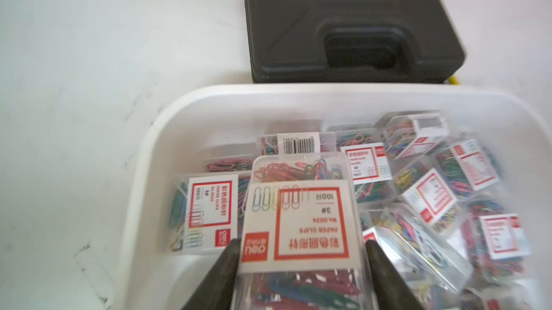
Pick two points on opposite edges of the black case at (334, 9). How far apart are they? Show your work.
Real span: about 21.7 cm
Edge pixels: (245, 9), (443, 9)
Span in the image = 443 - 245 = 198 px
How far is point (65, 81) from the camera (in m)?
0.221
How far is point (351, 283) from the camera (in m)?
0.070
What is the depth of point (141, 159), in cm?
14.0
